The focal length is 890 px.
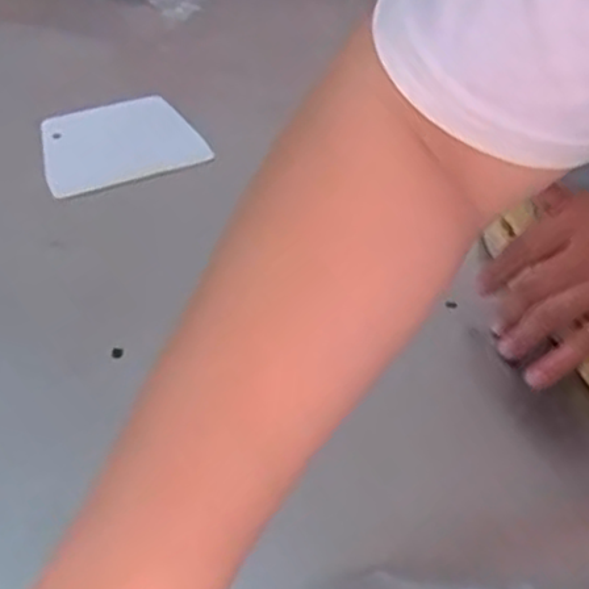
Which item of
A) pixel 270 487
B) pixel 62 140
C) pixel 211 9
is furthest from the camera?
pixel 211 9

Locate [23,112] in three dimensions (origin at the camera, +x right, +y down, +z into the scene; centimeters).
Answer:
(-23.2, -15.6, 75.3)

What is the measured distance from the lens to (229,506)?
0.303 metres

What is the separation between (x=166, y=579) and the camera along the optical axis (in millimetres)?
290

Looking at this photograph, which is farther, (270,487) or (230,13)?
(230,13)

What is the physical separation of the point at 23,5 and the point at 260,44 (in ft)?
0.758

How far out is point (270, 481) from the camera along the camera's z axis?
0.311m

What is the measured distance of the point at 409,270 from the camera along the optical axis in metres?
0.323

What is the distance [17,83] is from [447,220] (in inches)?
21.43

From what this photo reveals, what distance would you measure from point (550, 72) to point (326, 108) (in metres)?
0.085

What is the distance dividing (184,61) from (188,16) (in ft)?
0.147

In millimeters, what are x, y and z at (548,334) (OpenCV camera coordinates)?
(160, 25, 555)

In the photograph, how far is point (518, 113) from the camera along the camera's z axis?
0.297m

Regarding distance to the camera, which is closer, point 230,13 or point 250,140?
point 250,140

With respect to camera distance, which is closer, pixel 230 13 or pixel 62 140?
pixel 62 140

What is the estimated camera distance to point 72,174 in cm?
72.8

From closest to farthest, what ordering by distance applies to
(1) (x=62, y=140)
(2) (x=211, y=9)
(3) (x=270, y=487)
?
(3) (x=270, y=487) < (1) (x=62, y=140) < (2) (x=211, y=9)

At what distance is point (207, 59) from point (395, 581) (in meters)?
0.539

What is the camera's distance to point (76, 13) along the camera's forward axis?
81.9 centimetres

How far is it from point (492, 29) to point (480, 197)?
6.9 cm

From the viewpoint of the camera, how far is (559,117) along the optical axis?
0.296 meters

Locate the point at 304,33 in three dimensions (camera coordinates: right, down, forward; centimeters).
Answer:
(1.0, -27.4, 91.0)

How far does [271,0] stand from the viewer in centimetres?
89.5
